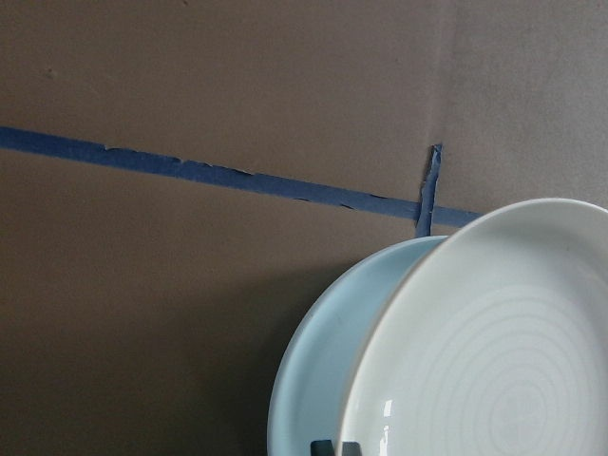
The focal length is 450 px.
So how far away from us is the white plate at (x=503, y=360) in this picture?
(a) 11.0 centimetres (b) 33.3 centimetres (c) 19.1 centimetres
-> c
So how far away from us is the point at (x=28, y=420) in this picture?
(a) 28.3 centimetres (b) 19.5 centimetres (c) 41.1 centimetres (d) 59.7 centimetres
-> b
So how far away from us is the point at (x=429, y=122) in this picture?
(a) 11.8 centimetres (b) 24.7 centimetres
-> b
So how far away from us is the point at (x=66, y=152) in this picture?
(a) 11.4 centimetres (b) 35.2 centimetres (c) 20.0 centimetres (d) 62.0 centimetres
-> c
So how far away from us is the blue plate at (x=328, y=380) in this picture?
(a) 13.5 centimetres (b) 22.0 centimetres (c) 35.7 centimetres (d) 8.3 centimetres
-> b
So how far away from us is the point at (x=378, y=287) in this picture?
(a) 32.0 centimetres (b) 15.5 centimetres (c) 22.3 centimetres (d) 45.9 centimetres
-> c
